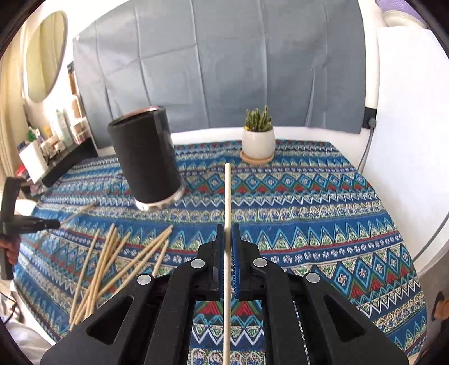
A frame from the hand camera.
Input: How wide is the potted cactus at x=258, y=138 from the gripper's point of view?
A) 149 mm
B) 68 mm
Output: B
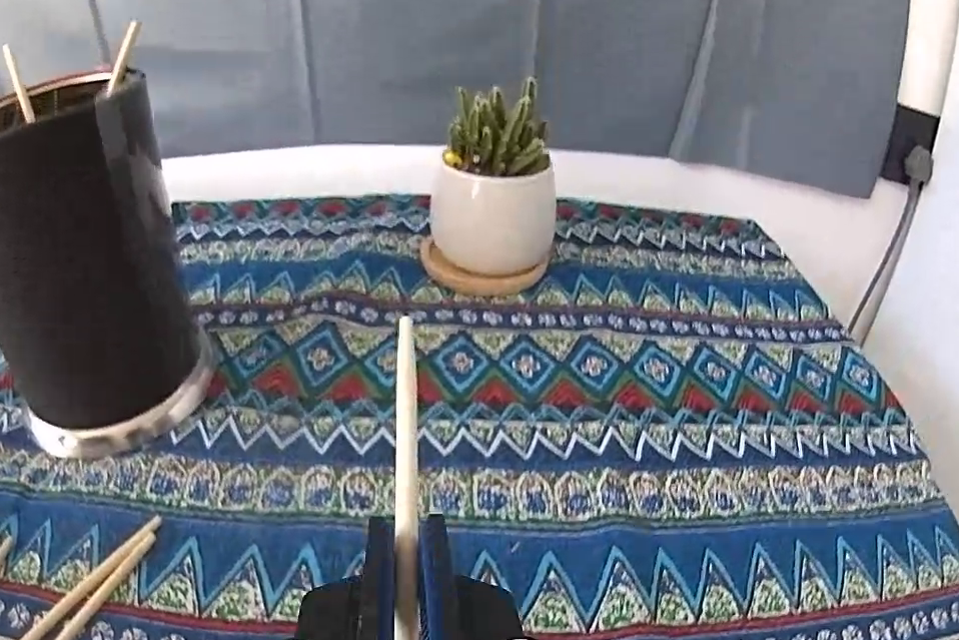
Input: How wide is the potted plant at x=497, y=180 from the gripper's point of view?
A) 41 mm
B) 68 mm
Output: B
